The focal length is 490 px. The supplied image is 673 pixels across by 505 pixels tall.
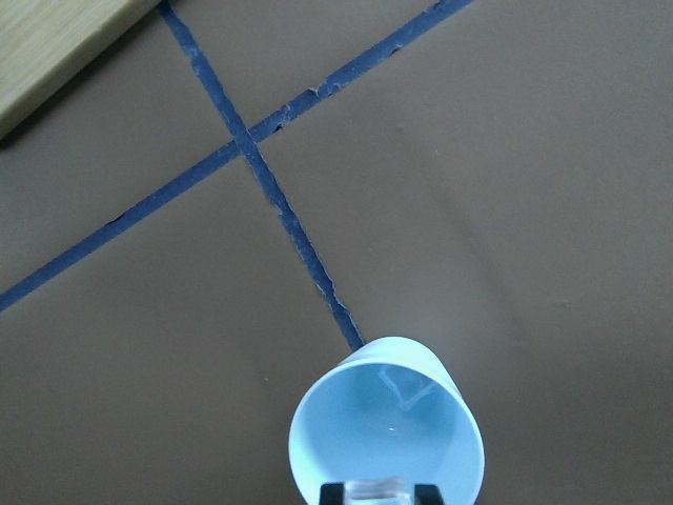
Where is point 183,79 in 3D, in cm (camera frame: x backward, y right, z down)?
(-28.5, -9.1, -10.1)

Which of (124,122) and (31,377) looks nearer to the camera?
(124,122)

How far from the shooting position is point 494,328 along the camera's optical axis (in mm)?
261

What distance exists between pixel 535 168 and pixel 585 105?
3.9cm

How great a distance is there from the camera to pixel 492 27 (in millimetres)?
251

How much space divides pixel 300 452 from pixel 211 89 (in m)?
0.203

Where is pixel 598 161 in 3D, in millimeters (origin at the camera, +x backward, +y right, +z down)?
(-246, 132, -45)

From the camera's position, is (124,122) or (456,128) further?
(124,122)

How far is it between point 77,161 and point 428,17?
225mm

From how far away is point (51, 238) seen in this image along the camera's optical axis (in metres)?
0.310

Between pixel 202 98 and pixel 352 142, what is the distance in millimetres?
93

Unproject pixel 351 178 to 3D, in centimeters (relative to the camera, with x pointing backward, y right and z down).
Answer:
(-27.0, 0.8, -4.0)

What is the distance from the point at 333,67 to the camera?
0.880 ft

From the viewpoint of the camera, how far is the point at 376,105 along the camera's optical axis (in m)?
0.265

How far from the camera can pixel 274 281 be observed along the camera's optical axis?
28.3 cm

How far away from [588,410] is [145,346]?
25.6cm

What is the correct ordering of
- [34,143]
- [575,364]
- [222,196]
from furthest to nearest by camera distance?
1. [34,143]
2. [222,196]
3. [575,364]

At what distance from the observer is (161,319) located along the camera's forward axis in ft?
0.980

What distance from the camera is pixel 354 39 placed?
0.265 m

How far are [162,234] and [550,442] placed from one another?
24.9 cm

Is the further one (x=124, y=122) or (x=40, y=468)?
(x=40, y=468)

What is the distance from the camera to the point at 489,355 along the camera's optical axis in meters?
0.262

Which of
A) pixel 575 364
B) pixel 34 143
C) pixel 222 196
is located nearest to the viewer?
pixel 575 364
